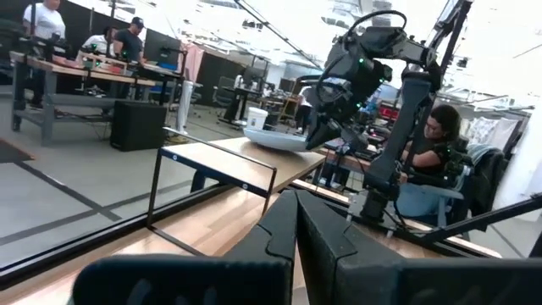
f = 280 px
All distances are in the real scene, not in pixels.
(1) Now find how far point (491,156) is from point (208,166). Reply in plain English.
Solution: The Euclidean distance from point (208,166) to point (491,156) measures 1.95 m.
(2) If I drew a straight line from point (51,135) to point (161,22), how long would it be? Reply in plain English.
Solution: The real-world distance between point (51,135) and point (161,22) is approximately 2.54 m.
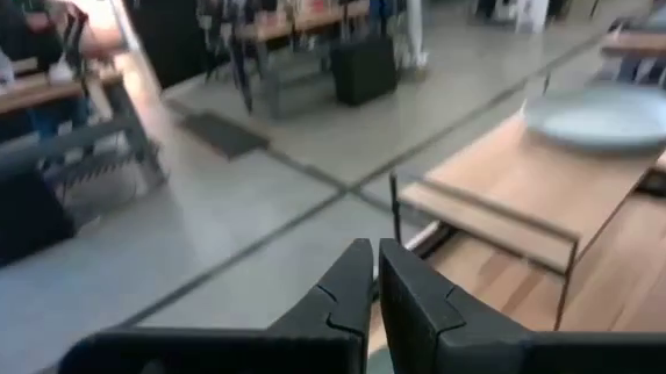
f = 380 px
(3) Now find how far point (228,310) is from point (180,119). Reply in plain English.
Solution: The Euclidean distance from point (180,119) to point (228,310) measures 3.05 m.
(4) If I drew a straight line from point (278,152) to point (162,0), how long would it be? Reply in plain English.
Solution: The real-world distance between point (278,152) and point (162,0) is approximately 2.66 m.
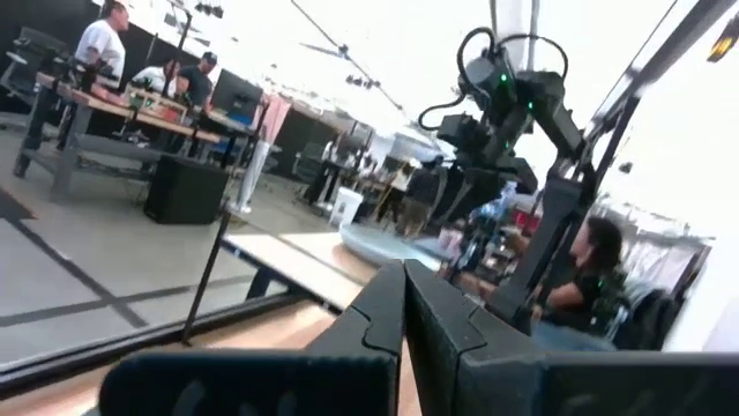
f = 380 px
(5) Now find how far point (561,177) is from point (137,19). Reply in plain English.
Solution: The Euclidean distance from point (137,19) to point (561,177) measures 4.75 m.
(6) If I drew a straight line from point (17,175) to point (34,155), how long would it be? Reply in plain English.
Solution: The real-world distance between point (17,175) and point (34,155) is approximately 0.20 m.
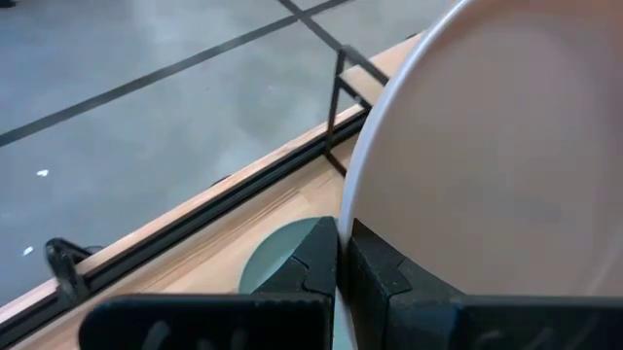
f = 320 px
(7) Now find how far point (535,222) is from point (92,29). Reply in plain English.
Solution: The Euclidean distance from point (92,29) to point (535,222) measures 2.39 m.
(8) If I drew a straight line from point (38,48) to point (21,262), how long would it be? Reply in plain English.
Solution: The real-world distance between point (38,48) and point (21,262) is approximately 1.27 m.
